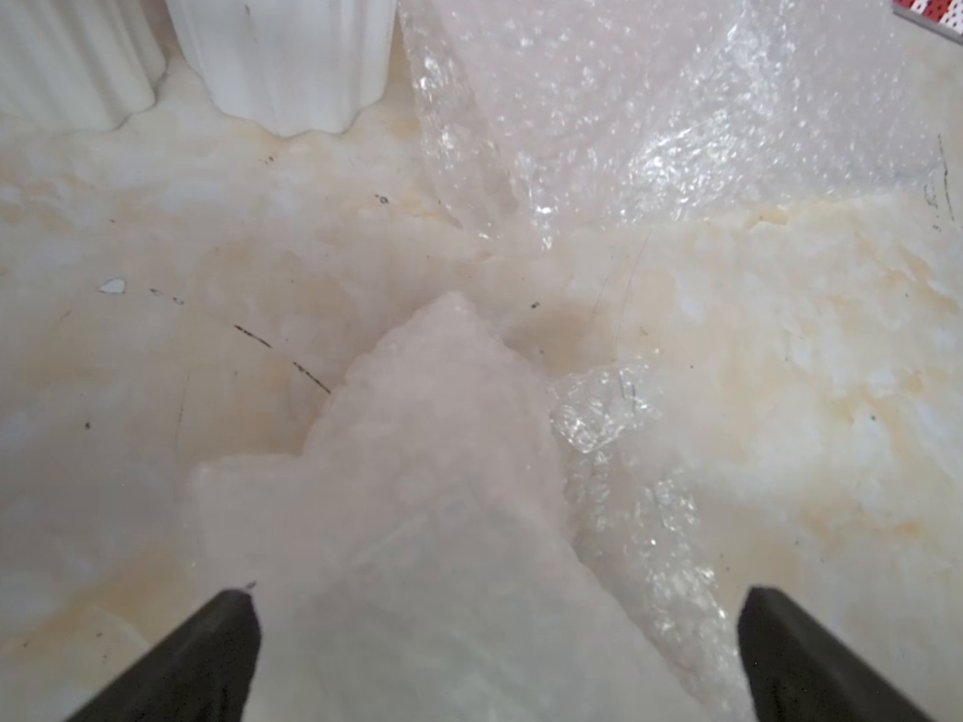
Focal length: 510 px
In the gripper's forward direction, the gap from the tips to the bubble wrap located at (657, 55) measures 6 in.
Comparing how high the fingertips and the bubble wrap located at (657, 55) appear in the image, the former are lower.
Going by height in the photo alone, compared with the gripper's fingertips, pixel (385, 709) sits lower.
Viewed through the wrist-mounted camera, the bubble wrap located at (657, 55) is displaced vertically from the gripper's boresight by 3 in up.
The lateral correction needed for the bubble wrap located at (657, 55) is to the right.
